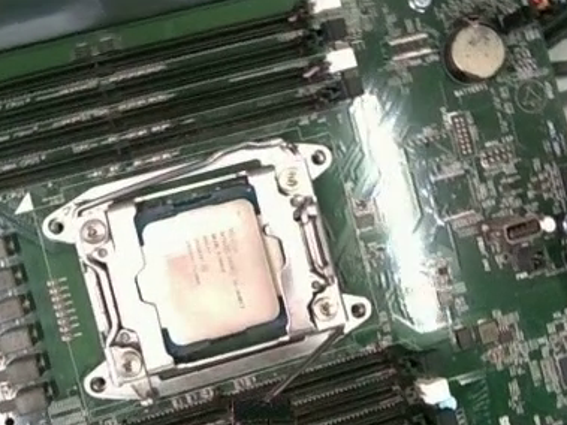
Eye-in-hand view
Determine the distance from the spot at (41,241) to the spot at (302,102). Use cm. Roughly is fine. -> ~10 cm
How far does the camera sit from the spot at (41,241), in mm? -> ~196 mm
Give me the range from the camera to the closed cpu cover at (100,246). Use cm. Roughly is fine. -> ~20 cm
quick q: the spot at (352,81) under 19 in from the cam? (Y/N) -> Y
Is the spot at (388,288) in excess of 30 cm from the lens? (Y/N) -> N
